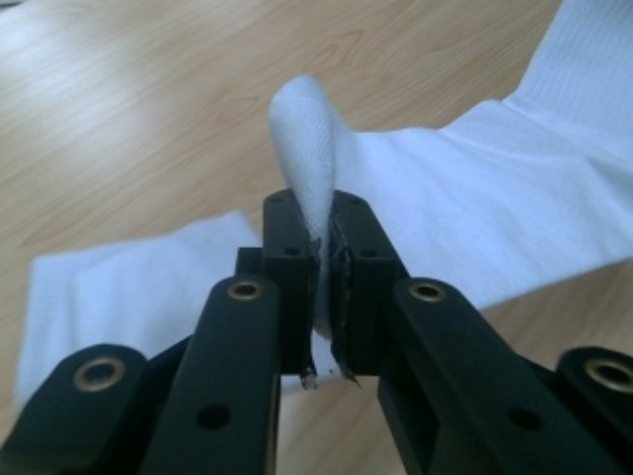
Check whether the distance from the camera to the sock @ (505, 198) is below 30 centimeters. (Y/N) Y
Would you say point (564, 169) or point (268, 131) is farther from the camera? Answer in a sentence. Point (268, 131) is farther.
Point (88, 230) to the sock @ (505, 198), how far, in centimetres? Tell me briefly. approx 18.9 centimeters
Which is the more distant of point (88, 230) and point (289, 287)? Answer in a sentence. Point (88, 230) is deeper.
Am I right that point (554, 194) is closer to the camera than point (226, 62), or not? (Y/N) Y
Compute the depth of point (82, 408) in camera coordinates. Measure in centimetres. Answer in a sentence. I'd estimate 5.2 centimeters.
